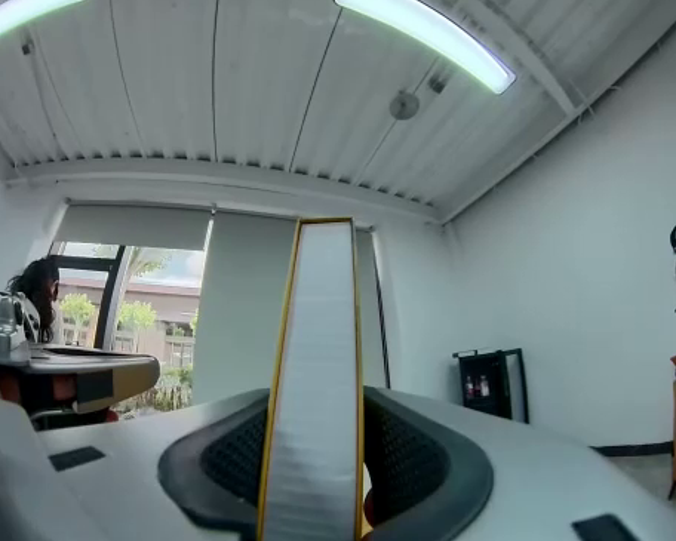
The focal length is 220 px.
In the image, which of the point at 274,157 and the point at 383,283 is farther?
the point at 383,283

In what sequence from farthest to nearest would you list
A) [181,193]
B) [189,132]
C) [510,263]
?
[510,263], [181,193], [189,132]

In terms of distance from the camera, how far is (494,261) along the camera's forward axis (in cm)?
220.6

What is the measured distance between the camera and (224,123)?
1.561 metres

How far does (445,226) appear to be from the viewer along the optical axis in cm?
286.7

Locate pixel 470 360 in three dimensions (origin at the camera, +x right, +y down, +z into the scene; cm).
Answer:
(120.8, 80.6, 178.5)

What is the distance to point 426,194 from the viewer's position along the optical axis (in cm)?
262.5

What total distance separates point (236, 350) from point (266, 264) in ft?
2.653

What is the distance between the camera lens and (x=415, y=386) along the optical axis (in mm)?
1858

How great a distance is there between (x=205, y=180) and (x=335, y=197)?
1302mm

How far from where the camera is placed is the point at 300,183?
2.155 m

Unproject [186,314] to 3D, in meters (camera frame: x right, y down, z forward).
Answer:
(-1.356, 0.392, 1.733)

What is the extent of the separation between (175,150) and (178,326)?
164.9 cm

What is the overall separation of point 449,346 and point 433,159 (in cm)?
195.7

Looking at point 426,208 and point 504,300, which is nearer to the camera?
point 504,300

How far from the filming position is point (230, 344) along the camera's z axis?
1629 mm

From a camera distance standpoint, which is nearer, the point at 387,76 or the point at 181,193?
the point at 387,76

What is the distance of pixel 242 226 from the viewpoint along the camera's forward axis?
2063mm

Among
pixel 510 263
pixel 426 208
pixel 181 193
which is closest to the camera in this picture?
pixel 181 193

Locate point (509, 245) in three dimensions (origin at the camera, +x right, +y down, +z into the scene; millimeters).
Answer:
(1806, -276, 2055)

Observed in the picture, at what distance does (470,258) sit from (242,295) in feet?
8.335

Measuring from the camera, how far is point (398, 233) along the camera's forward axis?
2510 mm

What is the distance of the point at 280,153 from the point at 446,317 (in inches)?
94.66
